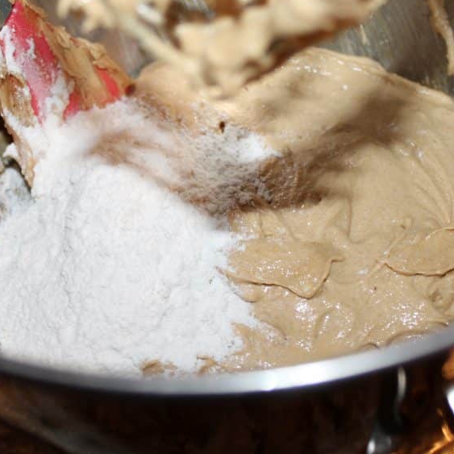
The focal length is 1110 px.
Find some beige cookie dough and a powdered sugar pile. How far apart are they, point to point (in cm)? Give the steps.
Beige cookie dough: pixel (362, 207), depth ≈ 30.7 cm
Powdered sugar pile: pixel (119, 244), depth ≈ 29.6 cm
Gap in the image plane ≈ 6.7 cm
Depth gap = 30.7 − 29.6 = 1.1 cm
Distance = √(gap in the image plane² + depth gap²) = √(6.7² + 1.1²) = 6.8 cm
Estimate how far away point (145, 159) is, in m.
0.314
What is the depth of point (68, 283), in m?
0.294
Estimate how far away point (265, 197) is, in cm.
31.1
